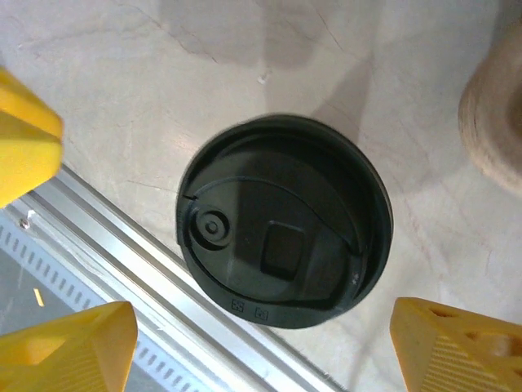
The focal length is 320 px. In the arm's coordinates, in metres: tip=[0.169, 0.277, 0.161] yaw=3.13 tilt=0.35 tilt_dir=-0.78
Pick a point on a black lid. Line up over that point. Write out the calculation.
Black lid: pixel (283, 210)
Going straight down, the gripper lands at: (280, 275)
Offset right in the image ≈ 0.001 m
Offset up in the image ≈ 0.025 m
Image right, in the arm's axes = (cos(yaw), sin(yaw)) = (cos(3.13), sin(3.13)) = (-1.000, 0.012)
Image up, in the arm's axes = (-sin(yaw), cos(yaw)) = (-0.012, -1.000)
Move = offset right * image right + offset up * image up = 0.001 * (-1.000, 0.012) + 0.025 * (-0.012, -1.000) = (-0.001, -0.025) m
Target = tip + move = (0.169, 0.277) + (-0.001, -0.025) = (0.168, 0.252) m
Distance to move = sqrt((-0.001)^2 + (-0.025)^2) = 0.025 m
Already lined up (within 0.02 m)? 0.025 >= 0.02, so no
